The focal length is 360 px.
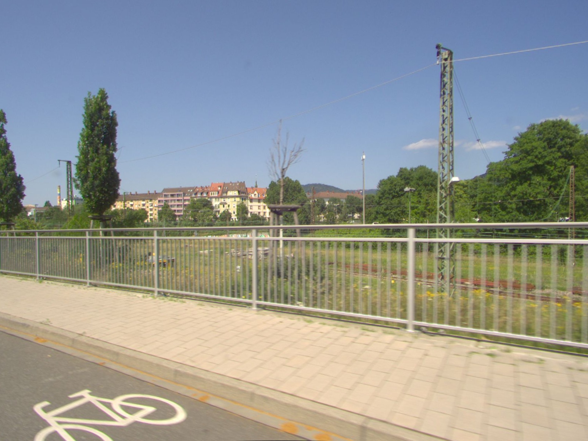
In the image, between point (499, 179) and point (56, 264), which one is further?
point (499, 179)

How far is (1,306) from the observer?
6.34 meters

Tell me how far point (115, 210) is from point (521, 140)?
79.0 m

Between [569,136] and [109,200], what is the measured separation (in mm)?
83225

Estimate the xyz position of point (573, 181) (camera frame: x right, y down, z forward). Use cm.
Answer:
(4965, -659, 6657)

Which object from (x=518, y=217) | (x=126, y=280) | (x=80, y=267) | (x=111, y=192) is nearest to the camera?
(x=126, y=280)

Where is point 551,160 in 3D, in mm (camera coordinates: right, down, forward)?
(47581, -10723, 69079)

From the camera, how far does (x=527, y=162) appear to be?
69373 mm

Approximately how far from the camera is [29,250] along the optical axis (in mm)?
9847

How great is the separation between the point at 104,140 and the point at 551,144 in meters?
82.3

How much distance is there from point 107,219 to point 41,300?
16.6ft

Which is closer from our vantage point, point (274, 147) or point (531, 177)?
point (274, 147)

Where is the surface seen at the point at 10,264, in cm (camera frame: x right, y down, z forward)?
(-856, 126, 1050)

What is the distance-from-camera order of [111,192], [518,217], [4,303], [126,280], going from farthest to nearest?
[518,217], [111,192], [126,280], [4,303]

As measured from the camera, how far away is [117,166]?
1192cm

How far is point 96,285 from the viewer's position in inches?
327

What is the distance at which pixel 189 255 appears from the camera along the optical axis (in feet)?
21.4

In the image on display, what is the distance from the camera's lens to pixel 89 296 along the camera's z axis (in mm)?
7110

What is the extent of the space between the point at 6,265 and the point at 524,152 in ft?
266

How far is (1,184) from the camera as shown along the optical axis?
14.6m

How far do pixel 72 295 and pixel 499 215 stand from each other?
79.5 m

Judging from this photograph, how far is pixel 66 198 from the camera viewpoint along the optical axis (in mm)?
45428

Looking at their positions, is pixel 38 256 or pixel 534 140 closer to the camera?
pixel 38 256
